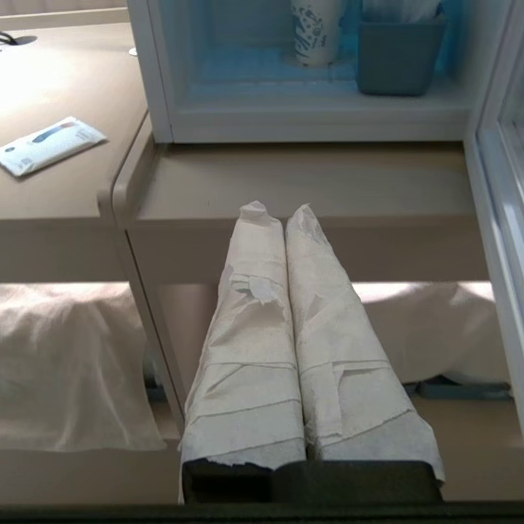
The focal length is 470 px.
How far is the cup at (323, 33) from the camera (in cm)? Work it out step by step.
Real span ≈ 5.4 cm
Edge pixels: (295, 33), (340, 33)
Span in pixels = 340 − 295 = 45 px
Depth = focal length × real span ÷ span in pixels = 470 × 5.4 ÷ 45 = 56.4 cm
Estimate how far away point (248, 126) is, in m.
0.528
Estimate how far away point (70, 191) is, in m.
0.519
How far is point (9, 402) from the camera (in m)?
0.869
